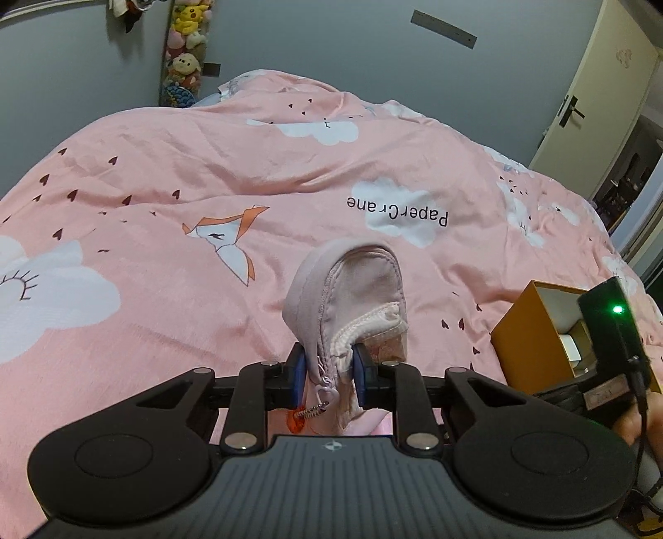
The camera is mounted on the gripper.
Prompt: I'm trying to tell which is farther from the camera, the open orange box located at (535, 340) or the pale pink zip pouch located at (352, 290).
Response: The open orange box

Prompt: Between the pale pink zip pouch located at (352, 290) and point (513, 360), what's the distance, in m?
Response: Approximately 0.279 metres

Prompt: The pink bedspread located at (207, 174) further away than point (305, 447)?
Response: Yes

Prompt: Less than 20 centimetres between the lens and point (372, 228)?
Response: No

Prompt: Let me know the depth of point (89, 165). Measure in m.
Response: Approximately 0.234 metres

